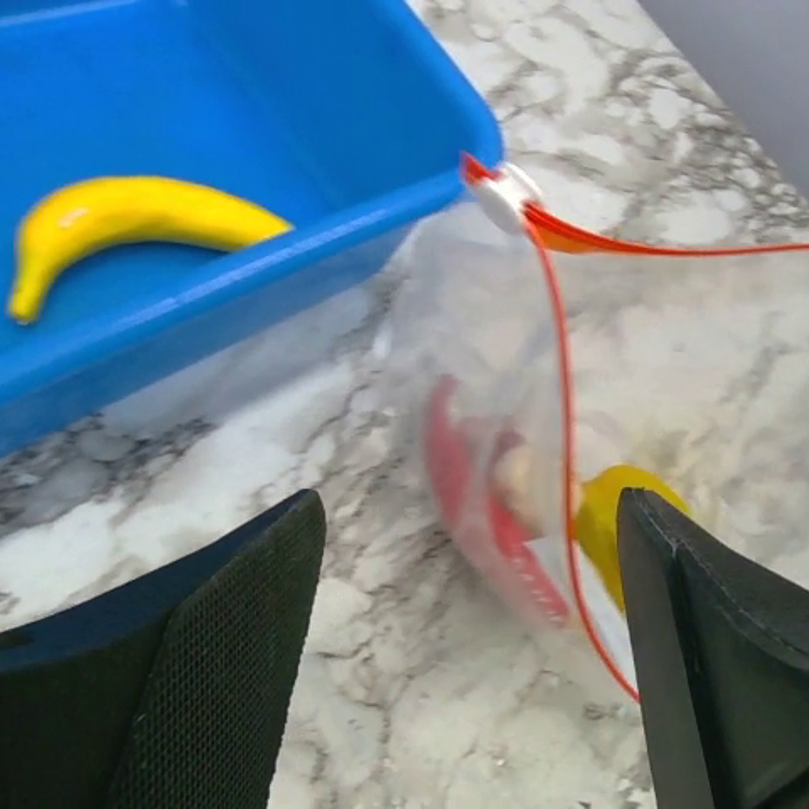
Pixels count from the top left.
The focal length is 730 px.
the yellow banana located at (103, 211) offset from fingertips along pointing direction:
24 cm.
the yellow banana located at (103, 211) left/right from fingers:
20 cm to the left.
